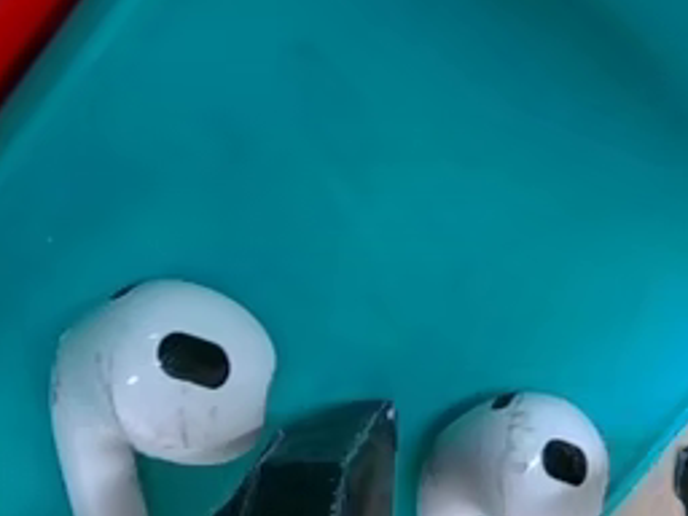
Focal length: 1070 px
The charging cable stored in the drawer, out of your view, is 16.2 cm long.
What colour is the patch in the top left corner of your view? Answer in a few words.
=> Bright red
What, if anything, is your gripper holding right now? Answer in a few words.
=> Nothing that can be seen
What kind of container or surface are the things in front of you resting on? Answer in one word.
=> Tray
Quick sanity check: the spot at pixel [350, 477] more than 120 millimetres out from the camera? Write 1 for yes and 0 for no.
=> 0
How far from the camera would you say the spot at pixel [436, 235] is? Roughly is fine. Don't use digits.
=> One hundred four millimetres.
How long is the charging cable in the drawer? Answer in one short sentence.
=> The charging cable in the drawer is 16.2 cm long.
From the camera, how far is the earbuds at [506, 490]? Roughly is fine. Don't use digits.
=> Ninety-nine millimetres.
